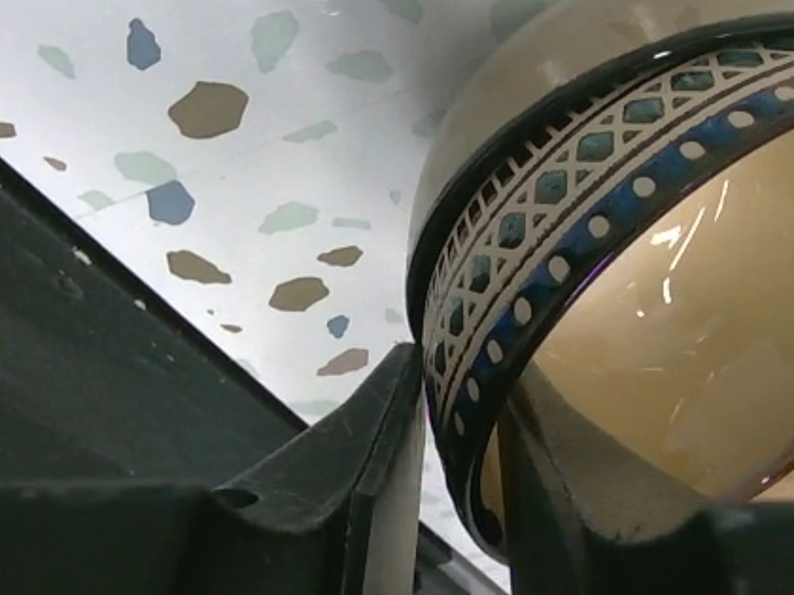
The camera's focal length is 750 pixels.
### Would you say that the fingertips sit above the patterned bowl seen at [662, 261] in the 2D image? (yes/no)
no

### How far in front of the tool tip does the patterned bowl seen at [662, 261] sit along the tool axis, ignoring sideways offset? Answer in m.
roughly 0.027 m

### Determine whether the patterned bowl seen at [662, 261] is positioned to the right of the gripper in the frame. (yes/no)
yes

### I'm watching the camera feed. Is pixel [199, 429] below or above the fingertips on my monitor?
below

